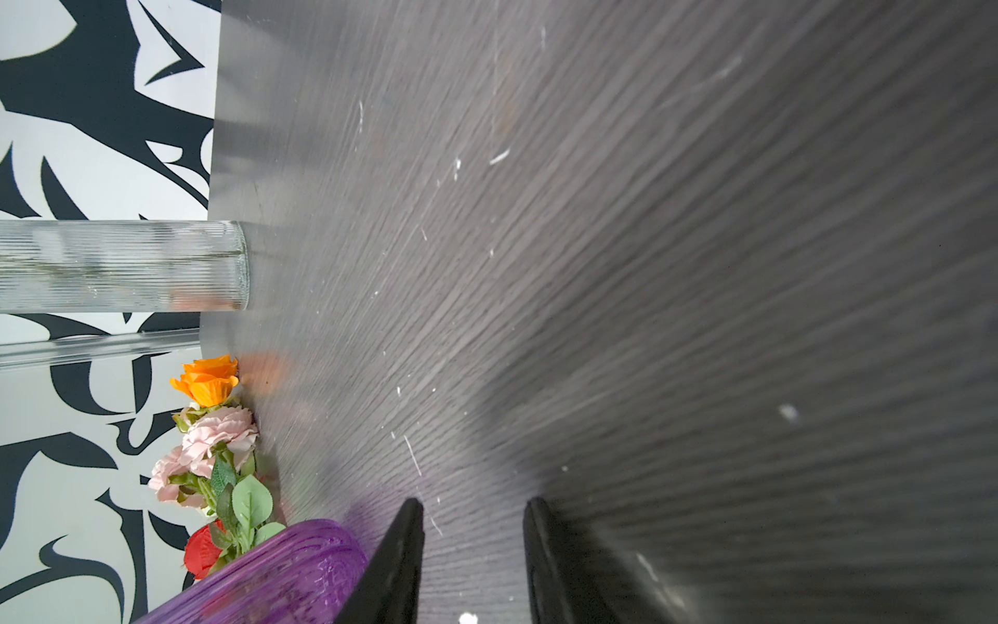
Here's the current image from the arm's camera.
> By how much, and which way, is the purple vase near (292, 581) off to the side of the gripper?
Left 8.8 cm
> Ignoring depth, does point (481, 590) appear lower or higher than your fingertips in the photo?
Lower
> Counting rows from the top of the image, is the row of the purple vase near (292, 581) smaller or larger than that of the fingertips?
Larger
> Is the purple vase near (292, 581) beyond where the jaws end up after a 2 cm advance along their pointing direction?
Yes
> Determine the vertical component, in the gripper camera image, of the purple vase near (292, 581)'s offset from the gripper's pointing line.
Down 9.2 cm
